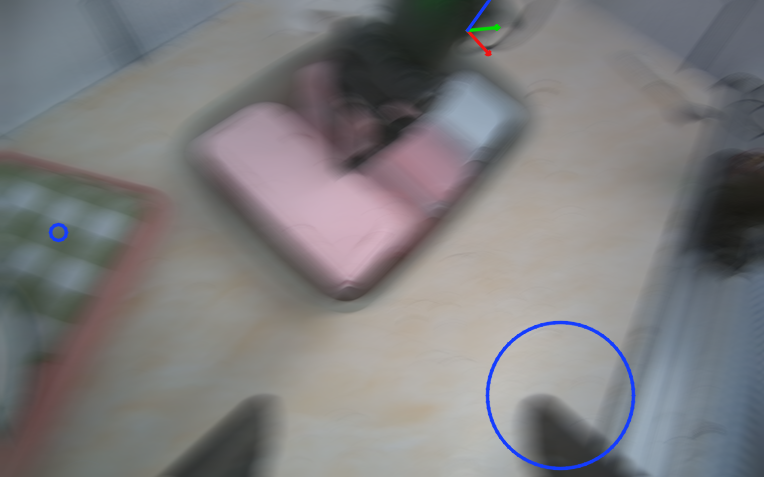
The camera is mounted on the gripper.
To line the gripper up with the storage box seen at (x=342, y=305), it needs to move 0.039 m left.
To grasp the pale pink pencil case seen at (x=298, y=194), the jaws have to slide left.
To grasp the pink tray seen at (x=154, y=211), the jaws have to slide left.
